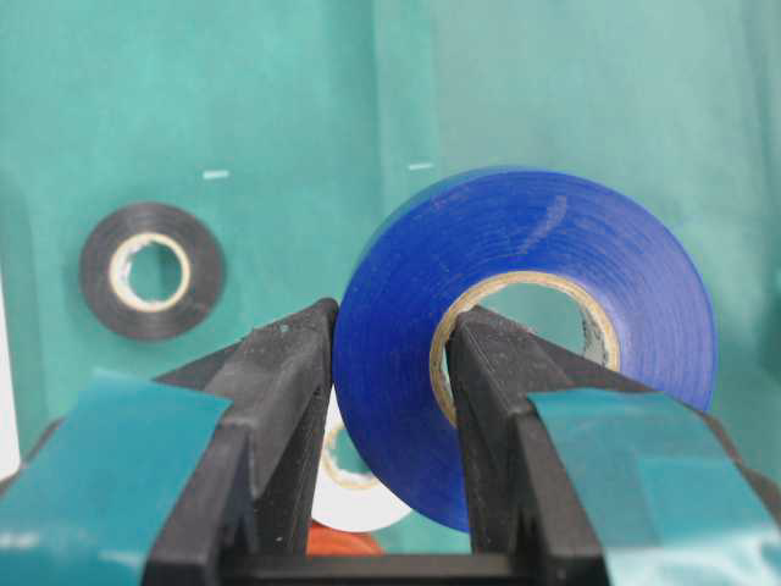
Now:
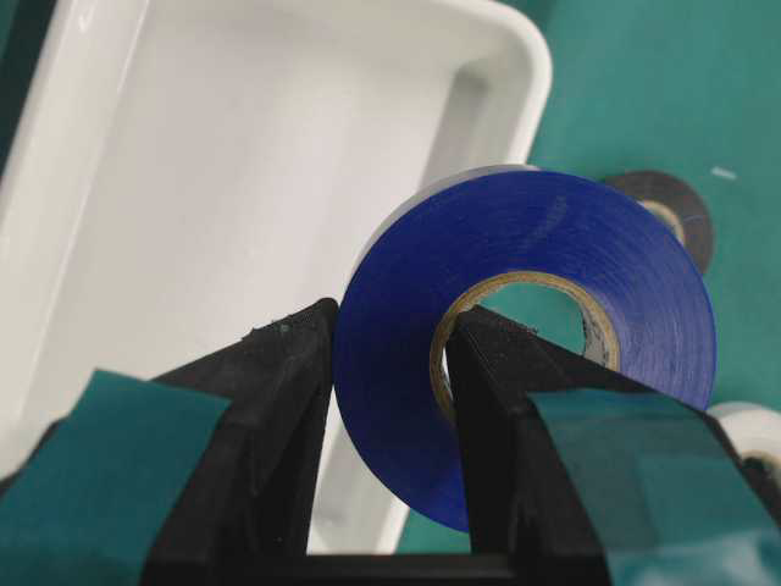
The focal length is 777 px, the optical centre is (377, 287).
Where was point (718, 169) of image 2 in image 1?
[208, 172]
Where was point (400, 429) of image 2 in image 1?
moved
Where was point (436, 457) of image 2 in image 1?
moved
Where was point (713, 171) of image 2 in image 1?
[204, 177]
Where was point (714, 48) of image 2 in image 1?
[158, 65]
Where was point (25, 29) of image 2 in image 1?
out of view
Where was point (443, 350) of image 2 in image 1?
moved
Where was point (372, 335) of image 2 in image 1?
moved
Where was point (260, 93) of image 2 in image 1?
out of view
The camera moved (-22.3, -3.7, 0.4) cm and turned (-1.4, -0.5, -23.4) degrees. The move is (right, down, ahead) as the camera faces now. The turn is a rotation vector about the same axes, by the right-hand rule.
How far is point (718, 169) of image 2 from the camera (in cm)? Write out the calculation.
Same point in image 1: (208, 172)
Lens distortion: small
Without the rotation = (208, 172) rotated by (1.4, 0.5, 23.4) degrees = (278, 97)
Parallax in x = 278 - 718 = -440 px
Pixels from centre = 278 - 377 = -99 px
Depth = (focal length * move right - pixels from centre * move ahead) / parallax = (777 * (-22.3) - (-99) * 0.4) / (-440) = (-17327.1 - (-39.6)) / (-440) = -17287.5 / (-440) = 39.3 cm
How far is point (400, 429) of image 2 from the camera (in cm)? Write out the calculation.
Same point in image 1: it moved, so can't triangulate
Depth ~ 15.2 cm
